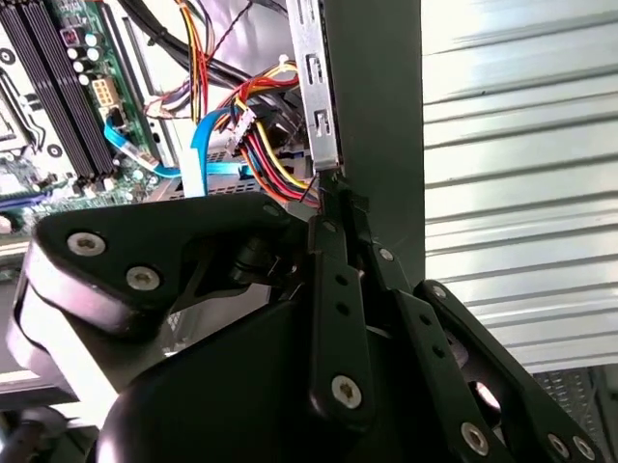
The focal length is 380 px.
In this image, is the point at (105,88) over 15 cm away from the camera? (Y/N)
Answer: Y.
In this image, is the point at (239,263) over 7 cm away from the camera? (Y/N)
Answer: Y.
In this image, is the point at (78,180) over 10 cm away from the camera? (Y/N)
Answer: Y.
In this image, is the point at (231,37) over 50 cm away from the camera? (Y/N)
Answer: N.
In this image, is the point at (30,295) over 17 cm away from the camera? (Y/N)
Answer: N.
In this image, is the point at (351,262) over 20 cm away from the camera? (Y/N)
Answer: N.
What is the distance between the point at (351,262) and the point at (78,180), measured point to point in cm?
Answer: 29.8
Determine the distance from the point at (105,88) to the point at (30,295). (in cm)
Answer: 27.3
